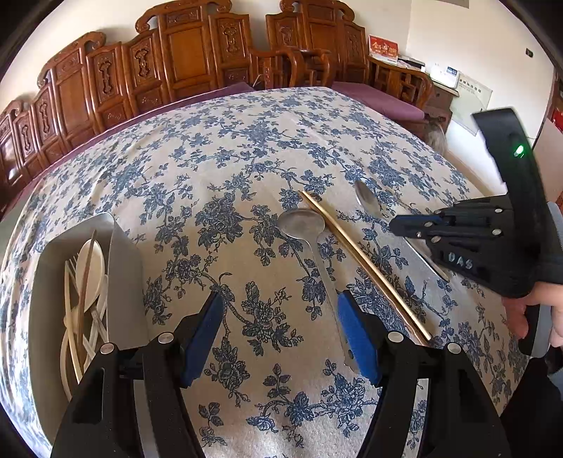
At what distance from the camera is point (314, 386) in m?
0.123

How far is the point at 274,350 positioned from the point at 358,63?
1.625m

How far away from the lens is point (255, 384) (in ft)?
0.404

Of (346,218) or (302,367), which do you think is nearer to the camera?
(302,367)

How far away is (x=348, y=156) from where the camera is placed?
0.941 feet

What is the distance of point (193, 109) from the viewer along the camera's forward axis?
433mm

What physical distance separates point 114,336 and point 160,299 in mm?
68

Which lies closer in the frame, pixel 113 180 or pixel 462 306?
pixel 462 306

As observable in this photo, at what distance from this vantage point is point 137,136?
14.35 inches

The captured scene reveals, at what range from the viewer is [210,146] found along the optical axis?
0.998ft

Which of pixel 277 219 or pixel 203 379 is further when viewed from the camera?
pixel 277 219

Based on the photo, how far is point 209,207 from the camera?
21.9 cm

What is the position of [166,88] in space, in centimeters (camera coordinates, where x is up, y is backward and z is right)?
(78.4, -80.1, -59.7)

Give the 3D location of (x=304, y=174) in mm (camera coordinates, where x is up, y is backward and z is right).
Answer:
(80, -258, 29)

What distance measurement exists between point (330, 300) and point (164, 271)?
0.147 m

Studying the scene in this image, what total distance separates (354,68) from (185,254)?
5.079ft

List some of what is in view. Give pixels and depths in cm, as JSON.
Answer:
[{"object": "metal ladle spoon", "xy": [303, 224], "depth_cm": 20.8}, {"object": "counter", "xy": [246, 148], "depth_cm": 29.1}, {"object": "pale grey tray", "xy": [123, 268], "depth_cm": 13.6}]

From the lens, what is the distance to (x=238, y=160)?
0.275 metres
